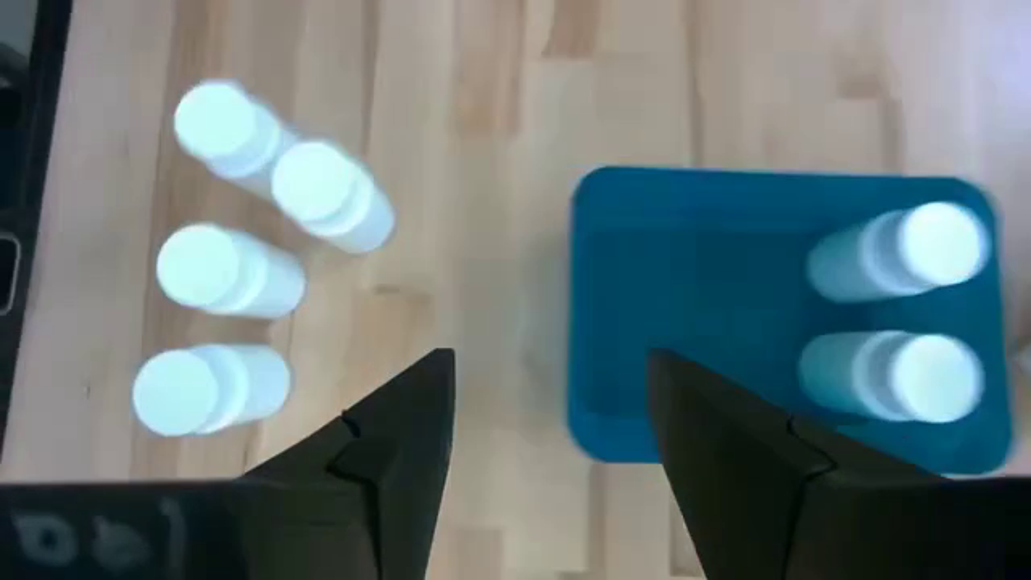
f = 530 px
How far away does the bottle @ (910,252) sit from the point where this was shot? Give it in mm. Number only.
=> 224
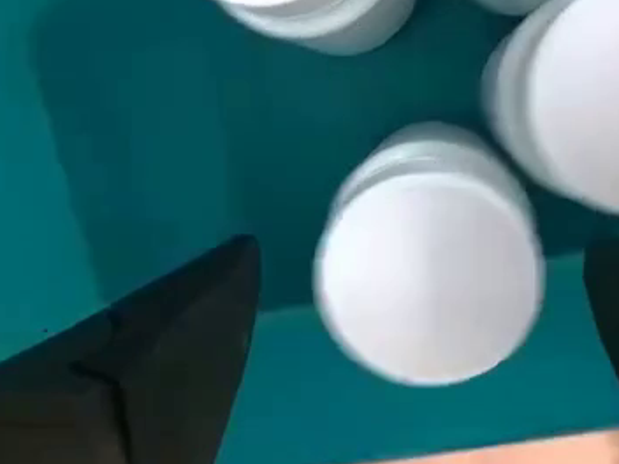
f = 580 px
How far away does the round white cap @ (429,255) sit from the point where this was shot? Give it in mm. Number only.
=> 101
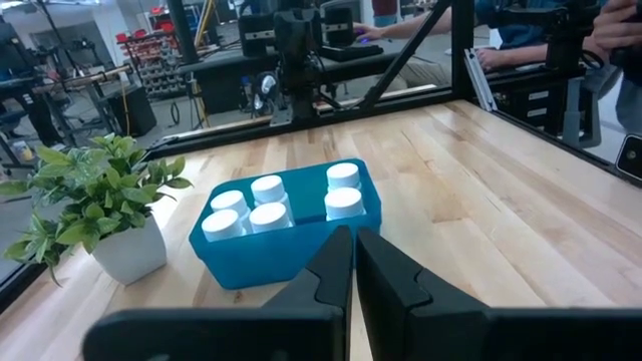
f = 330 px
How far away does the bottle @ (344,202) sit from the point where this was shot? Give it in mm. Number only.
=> 307
